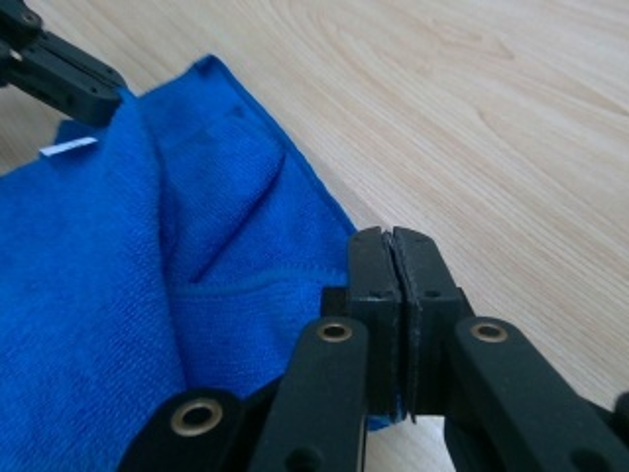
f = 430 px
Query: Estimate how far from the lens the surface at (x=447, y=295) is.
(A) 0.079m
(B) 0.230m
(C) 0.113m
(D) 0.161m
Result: A
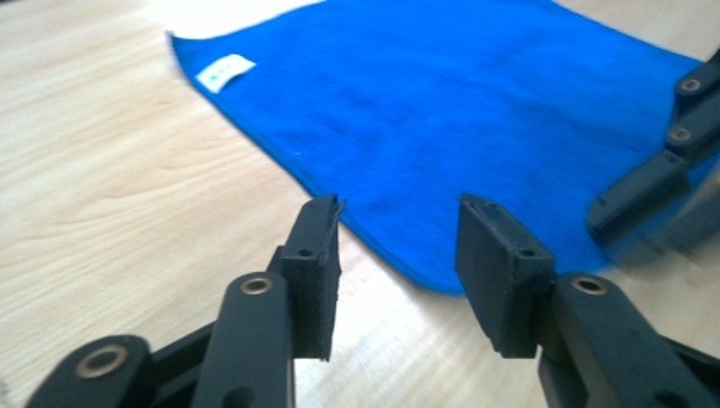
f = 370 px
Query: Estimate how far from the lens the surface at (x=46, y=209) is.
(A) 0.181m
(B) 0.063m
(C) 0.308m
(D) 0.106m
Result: A
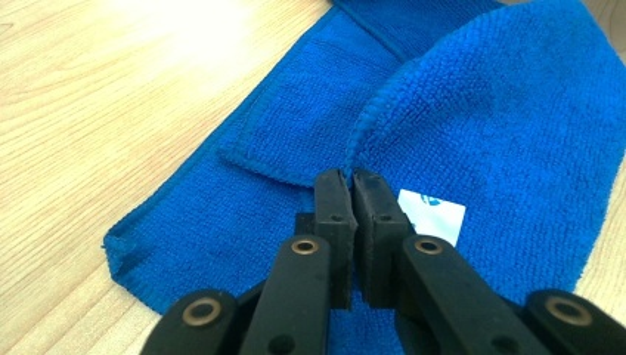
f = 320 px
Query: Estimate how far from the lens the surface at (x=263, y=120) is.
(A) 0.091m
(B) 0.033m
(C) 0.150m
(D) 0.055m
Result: C
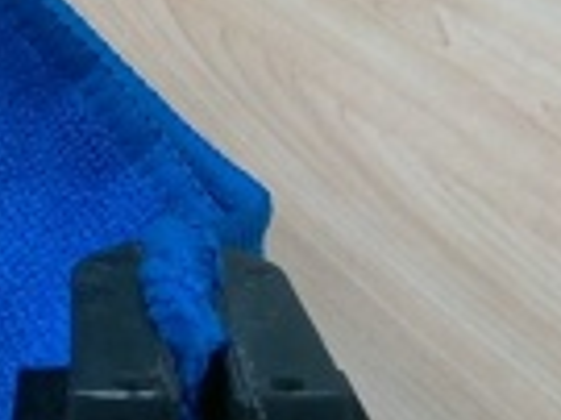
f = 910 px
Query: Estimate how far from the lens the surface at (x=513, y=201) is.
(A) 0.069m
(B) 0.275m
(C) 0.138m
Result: B
